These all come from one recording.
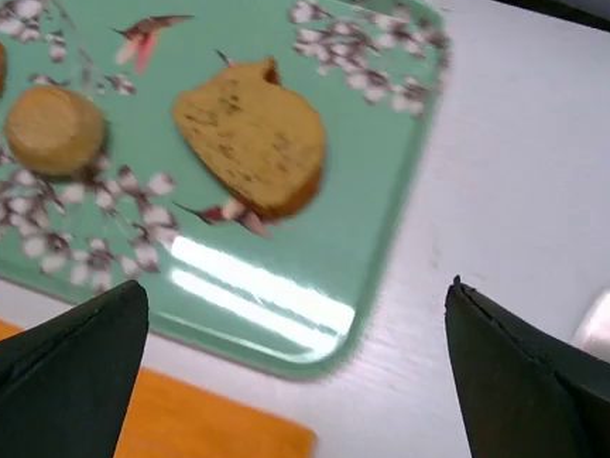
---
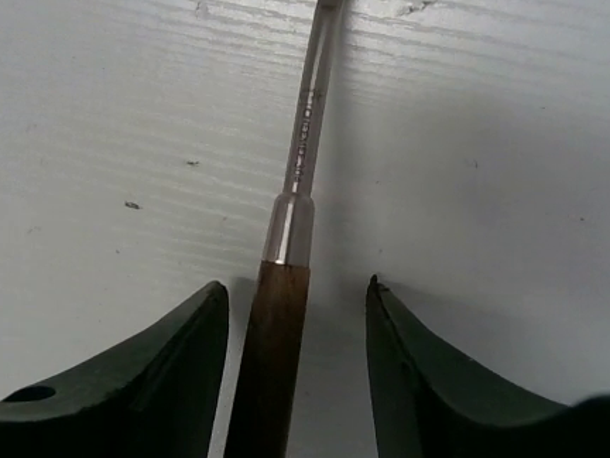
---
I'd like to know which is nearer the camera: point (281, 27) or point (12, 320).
Point (281, 27)
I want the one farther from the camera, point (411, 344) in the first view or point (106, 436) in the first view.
Point (411, 344) in the first view
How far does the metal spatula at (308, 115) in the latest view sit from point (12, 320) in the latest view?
Roughly 114mm
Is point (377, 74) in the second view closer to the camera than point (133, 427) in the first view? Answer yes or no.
Yes
